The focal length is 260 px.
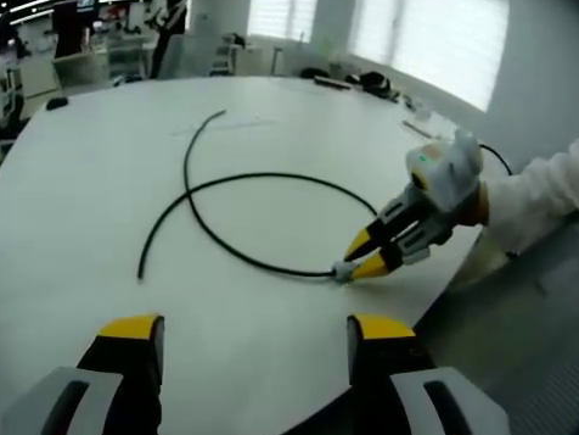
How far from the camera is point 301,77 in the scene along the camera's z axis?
1490mm

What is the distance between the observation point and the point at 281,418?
0.17 metres

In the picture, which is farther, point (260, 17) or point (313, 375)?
point (260, 17)

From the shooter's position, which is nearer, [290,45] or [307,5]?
[307,5]

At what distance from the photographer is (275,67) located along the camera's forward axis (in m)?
2.97

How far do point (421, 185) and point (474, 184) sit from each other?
0.191 ft

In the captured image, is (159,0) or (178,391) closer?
(178,391)

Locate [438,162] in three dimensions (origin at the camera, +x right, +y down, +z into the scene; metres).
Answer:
(0.141, -0.048, 0.209)

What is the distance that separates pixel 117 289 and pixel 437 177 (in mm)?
341

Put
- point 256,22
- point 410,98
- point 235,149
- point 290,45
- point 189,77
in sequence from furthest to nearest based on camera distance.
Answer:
1. point 256,22
2. point 290,45
3. point 410,98
4. point 189,77
5. point 235,149

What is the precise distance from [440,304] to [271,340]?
0.785 feet

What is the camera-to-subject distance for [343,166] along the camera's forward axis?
1.791ft

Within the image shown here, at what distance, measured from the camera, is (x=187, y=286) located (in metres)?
0.26

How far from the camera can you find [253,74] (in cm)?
311.1

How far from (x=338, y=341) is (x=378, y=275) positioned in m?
0.09

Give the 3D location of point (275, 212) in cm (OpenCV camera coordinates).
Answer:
(-2.1, -0.7, 38.1)

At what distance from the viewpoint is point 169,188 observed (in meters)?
0.37

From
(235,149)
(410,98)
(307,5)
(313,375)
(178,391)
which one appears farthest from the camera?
(307,5)

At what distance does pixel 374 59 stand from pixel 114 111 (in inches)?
103.84

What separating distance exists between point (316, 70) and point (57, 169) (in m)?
1.60

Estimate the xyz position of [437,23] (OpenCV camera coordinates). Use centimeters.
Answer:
(147.9, -173.0, 159.6)

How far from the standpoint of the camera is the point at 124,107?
613 mm

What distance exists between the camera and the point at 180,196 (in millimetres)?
363
